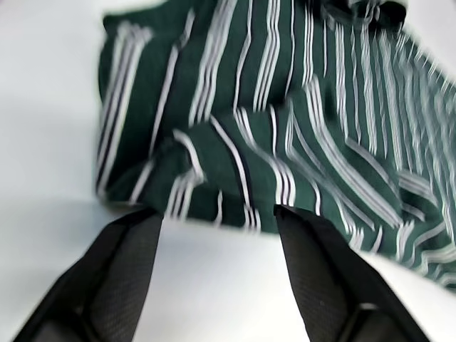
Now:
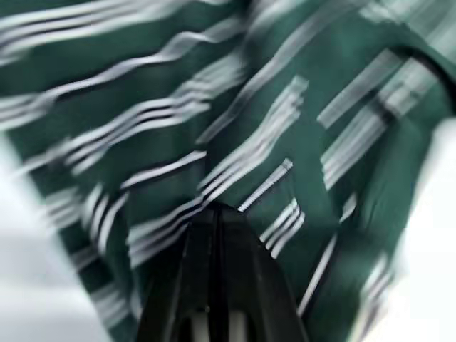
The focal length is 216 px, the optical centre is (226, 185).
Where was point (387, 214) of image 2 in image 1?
out of view
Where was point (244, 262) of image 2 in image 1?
on the gripper
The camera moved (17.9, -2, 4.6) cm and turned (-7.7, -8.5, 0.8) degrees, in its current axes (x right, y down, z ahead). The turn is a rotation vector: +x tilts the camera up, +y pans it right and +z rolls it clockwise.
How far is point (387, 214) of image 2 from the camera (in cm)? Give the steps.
In image 1: out of view, so can't triangulate
Depth by eye ≈ 12.4 cm
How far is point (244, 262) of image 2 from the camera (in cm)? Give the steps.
In image 1: it moves with the camera, so can't triangulate
Depth by eye ≈ 6.1 cm
